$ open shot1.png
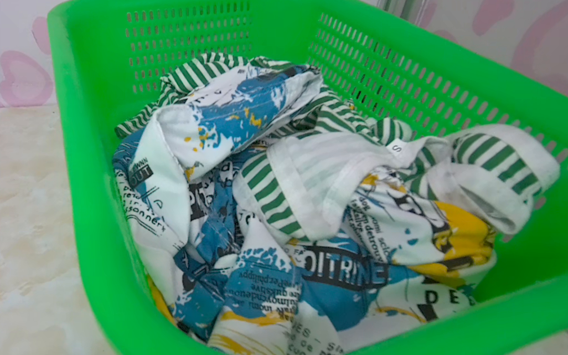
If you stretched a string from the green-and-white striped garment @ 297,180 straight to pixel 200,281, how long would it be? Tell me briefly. Just about 3.0 inches.
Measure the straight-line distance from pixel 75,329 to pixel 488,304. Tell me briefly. roughly 7.4 inches
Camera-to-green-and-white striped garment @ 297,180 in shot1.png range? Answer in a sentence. I'd say 8.4 inches.
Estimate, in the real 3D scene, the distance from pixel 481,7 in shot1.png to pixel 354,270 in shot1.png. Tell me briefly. Around 11.5 inches.
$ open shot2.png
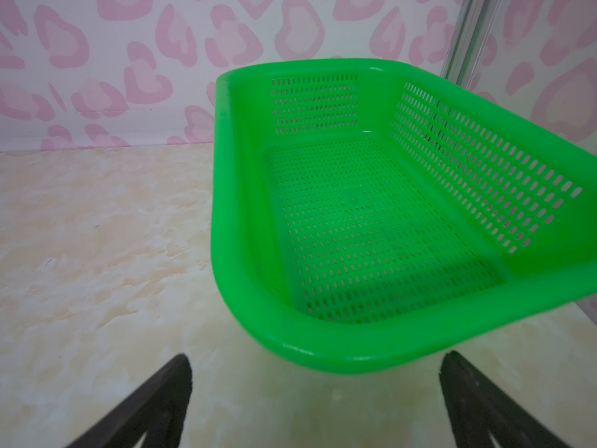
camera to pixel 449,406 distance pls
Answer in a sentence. It's about 3.3 inches away.
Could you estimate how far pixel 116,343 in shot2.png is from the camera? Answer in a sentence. That's 7.6 inches.
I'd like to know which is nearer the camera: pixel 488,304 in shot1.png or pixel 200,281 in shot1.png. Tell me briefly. Pixel 488,304 in shot1.png.
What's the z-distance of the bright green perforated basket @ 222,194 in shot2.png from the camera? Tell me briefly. Roughly 5.9 inches.
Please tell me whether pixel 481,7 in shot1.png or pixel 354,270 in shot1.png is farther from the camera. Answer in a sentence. Pixel 481,7 in shot1.png is further.
